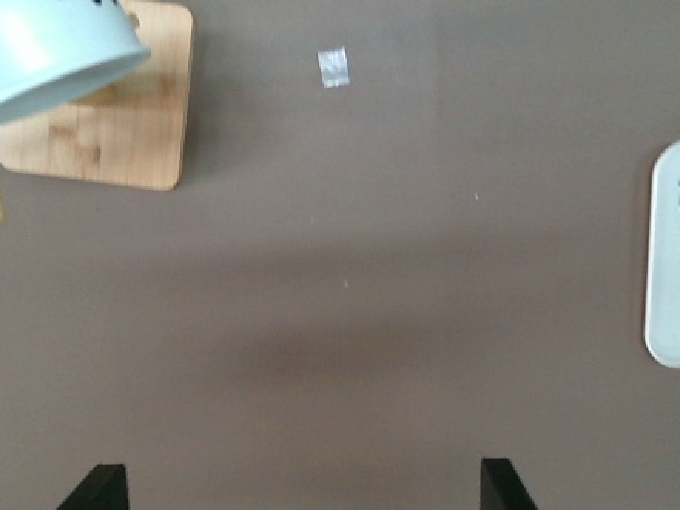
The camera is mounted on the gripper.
From the camera, how far is the spot at x=579, y=233 (cm)? No need to be exact. Number only.
56
How far back from the lens is the spot at x=588, y=191 (cm)? No need to be exact. Number only.
55
Please compute the straight-line distance between the spot at x=588, y=191 and the spot at x=649, y=395. I need it in cm. No need to be exact. Number only.
22
